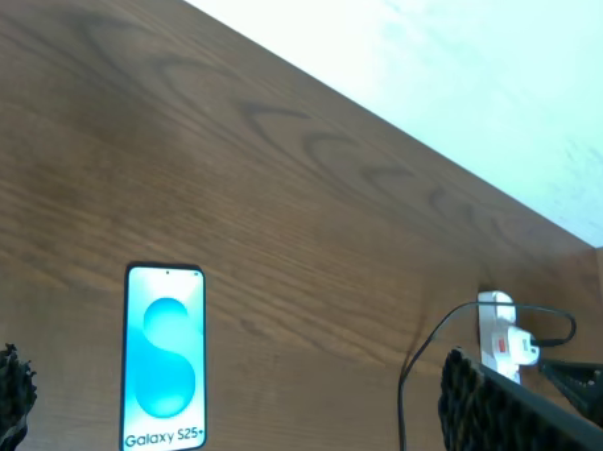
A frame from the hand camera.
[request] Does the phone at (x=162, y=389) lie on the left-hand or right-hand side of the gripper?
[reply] Left
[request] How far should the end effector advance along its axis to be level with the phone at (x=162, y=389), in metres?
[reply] Approx. 0.198 m
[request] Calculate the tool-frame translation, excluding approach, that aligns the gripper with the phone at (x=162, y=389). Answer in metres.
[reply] 0.066 m to the left, 0.212 m down
